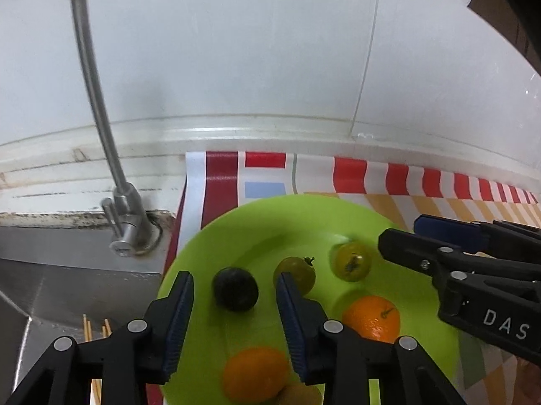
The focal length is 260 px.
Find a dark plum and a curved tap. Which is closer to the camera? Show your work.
Dark plum: at (235, 289), depth ≈ 15.3 cm
Curved tap: at (91, 67), depth ≈ 11.4 cm
Comparison: 11.4 < 15.3
Answer: curved tap
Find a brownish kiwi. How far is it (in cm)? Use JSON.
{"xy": [299, 404], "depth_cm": 10.3}
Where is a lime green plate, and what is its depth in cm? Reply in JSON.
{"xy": [221, 235], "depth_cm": 19.1}
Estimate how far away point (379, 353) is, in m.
0.065
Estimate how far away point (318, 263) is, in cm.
18.7
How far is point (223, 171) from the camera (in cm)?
25.7
